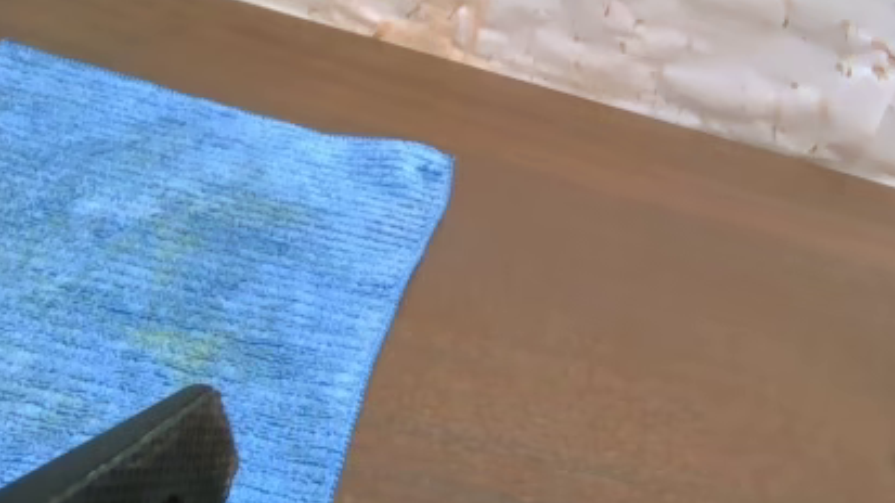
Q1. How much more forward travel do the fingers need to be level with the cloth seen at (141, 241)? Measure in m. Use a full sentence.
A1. To be level with the cloth seen at (141, 241), the gripper must still advance 0.197m.

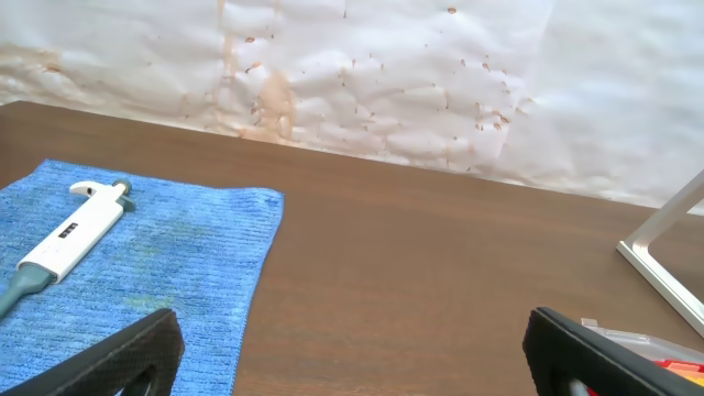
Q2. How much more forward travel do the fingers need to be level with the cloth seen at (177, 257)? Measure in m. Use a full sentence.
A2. To be level with the cloth seen at (177, 257), the gripper must still advance 0.194m.

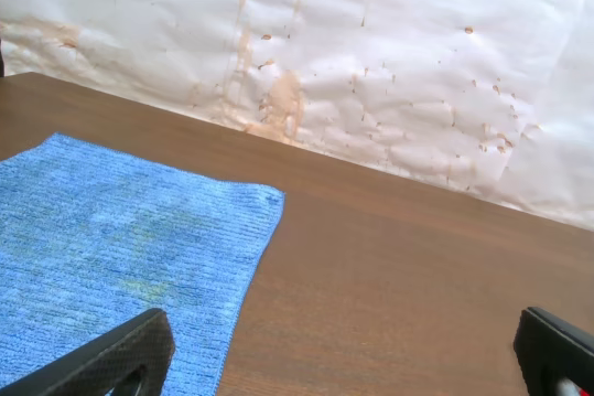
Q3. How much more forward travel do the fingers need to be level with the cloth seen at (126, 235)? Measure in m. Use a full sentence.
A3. To be level with the cloth seen at (126, 235), the gripper must still advance 0.197m.

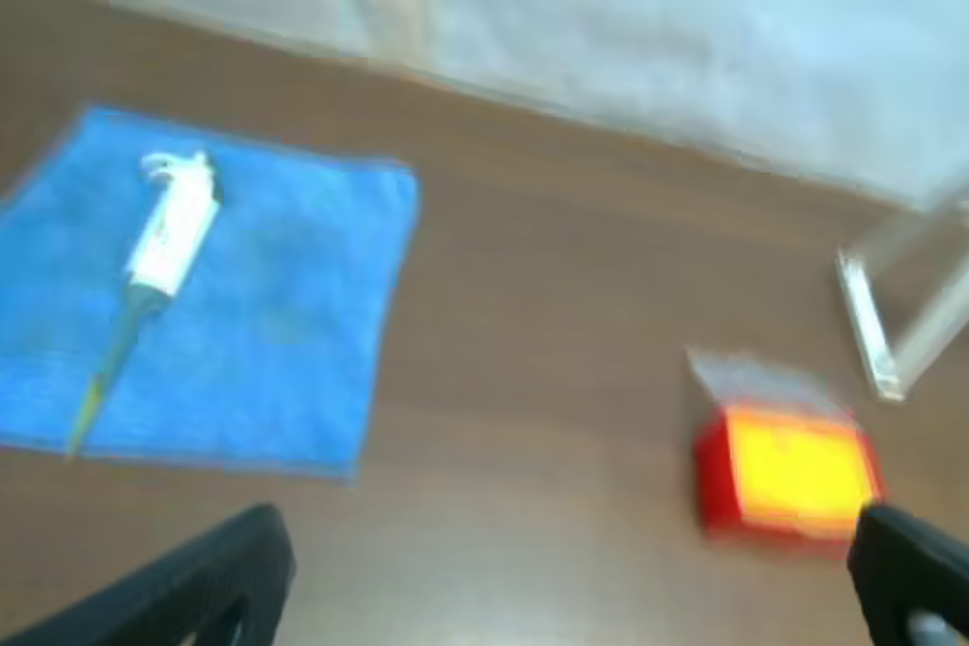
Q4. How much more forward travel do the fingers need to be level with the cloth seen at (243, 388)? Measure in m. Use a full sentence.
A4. To be level with the cloth seen at (243, 388), the gripper must still advance 0.259m.

